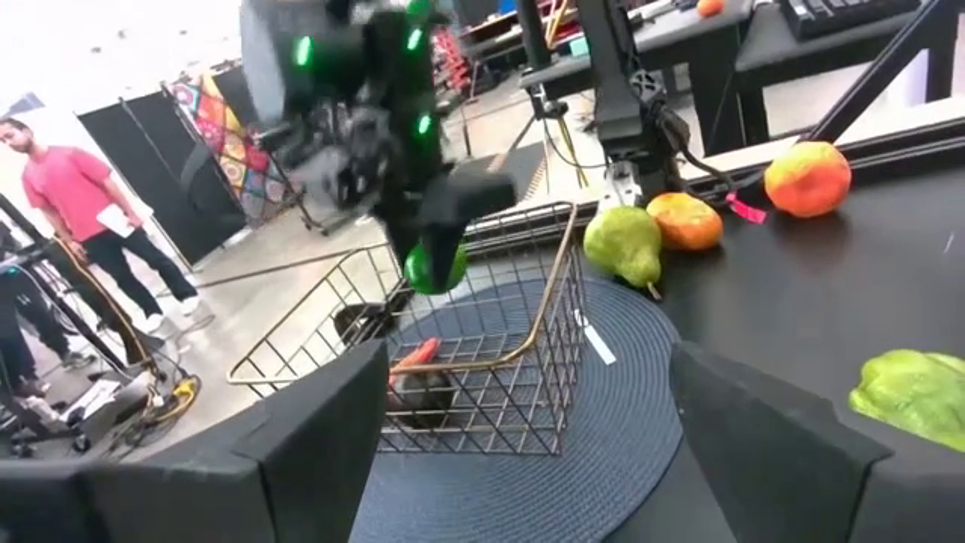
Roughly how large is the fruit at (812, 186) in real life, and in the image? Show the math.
Actual span: about 6.9 cm
Edge pixels: (788, 153), (830, 210)
Apparent span = sqrt((830 - 788)^2 + (210 - 153)^2) = 71 px
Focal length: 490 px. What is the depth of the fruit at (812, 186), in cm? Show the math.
Distance = focal length * actual span / apparent span = 490 * 6.9 / 71 = 47.6 cm
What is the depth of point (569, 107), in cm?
109.6
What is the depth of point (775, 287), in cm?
43.2
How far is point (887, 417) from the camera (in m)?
0.253
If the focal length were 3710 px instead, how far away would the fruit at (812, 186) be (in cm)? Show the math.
Distance = focal length * actual span / apparent span = 3710 * 6.9 / 71 = 360.5 cm
